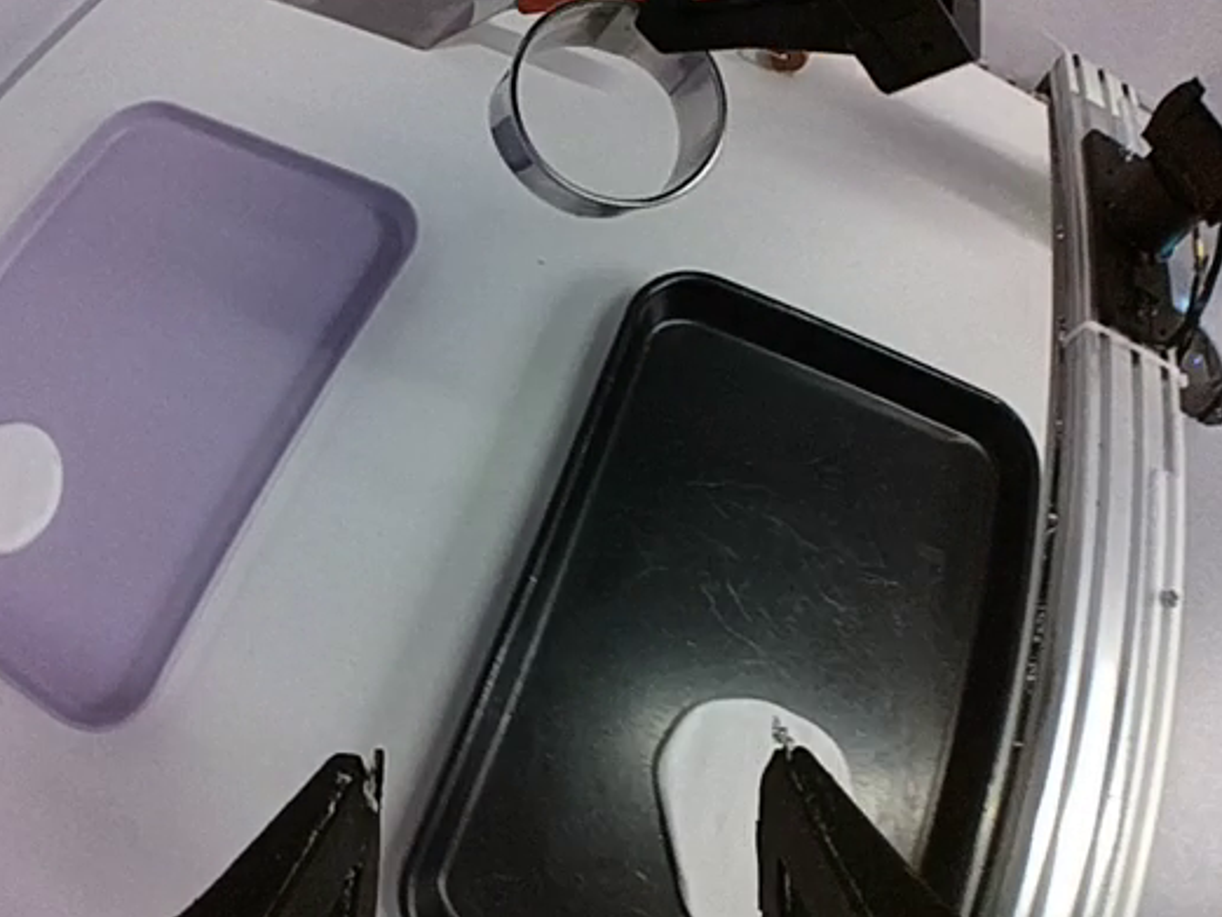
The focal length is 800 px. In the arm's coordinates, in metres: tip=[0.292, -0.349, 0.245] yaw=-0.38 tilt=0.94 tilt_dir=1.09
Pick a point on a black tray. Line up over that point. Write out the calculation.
Black tray: at (789, 524)
Going straight down, the gripper lands at: (489, 783)
Error right in the image ≈ 0.141 m
Error up in the image ≈ 0.120 m
Image right, in the arm's axes = (cos(yaw), sin(yaw)) = (cos(-0.38), sin(-0.38)) = (0.929, -0.371)
Image up, in the arm's axes = (-sin(yaw), cos(yaw)) = (0.371, 0.929)
Move = error right · image right + error up · image up = 0.141 · (0.929, -0.371) + 0.120 · (0.371, 0.929) = (0.176, 0.059) m
New position = tip + move = (0.292, -0.349) + (0.176, 0.059) = (0.468, -0.290) m
Distance to move = √(0.176² + 0.059²) = 0.186 m
Already lined up (within 0.02 m)? 0.186 ≥ 0.02, so no
